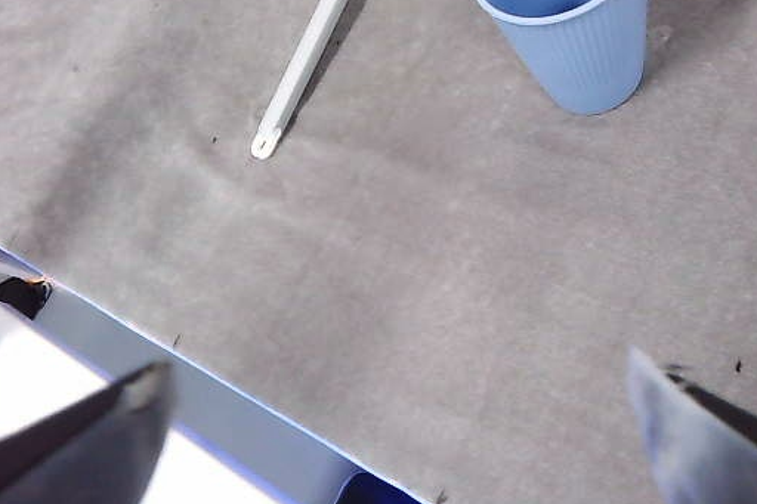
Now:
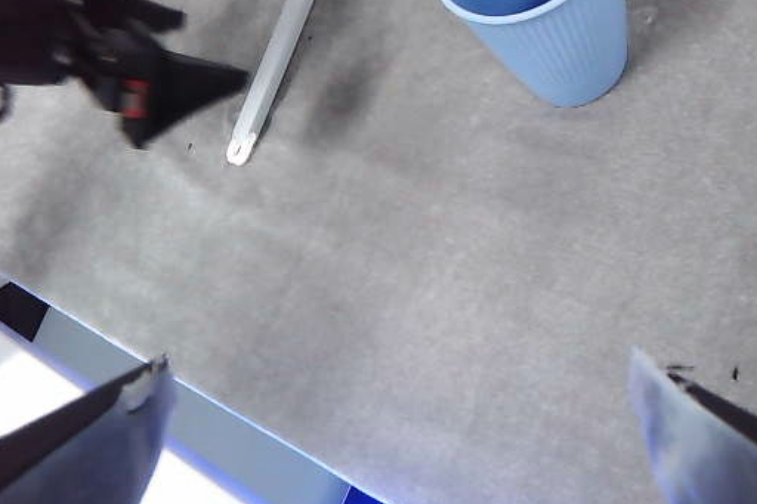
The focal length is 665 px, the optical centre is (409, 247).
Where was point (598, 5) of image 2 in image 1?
[624, 13]
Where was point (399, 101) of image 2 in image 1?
[423, 104]
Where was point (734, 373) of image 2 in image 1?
[737, 365]
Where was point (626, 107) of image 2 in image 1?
[641, 116]
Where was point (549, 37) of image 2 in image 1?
[577, 41]
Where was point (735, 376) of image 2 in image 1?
[738, 368]
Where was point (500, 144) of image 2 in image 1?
[519, 147]
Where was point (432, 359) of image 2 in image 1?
[445, 347]
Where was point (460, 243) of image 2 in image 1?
[477, 238]
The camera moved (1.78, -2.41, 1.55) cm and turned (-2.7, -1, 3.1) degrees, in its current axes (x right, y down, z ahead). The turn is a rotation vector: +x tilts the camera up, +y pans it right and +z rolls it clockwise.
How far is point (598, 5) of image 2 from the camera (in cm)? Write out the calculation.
Same point in image 1: (624, 13)
Lens distortion: small
With the camera's turn undone = (624, 13) rotated by (2.7, 1, -3.1) degrees = (627, -36)
Disparity in y = -36 − 5 = -41 px
Pixels from centre = -36 − 247 = -283 px
Depth = (focal length × move down − pixels from centre × move ahead) ÷ disparity = (665 × (-2.41) − (-283) × 1.55) ÷ (-41) = (-1602.65 − (-438.65)) ÷ (-41) = -1164 ÷ (-41) = 28.4 cm
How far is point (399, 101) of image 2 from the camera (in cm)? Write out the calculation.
Same point in image 1: (423, 104)
Lens distortion: small
With the camera's turn undone = (423, 104) rotated by (2.7, 1, -3.1) degrees = (426, 70)
Disparity in y = 70 − 101 = -31 px
Pixels from centre = 70 − 247 = -177 px
Depth = (focal length × move down − pixels from centre × move ahead) ÷ disparity = (665 × (-2.41) − (-177) × 1.55) ÷ (-31) = (-1602.65 − (-274.35)) ÷ (-31) = -1328.3 ÷ (-31) = 42.8 cm
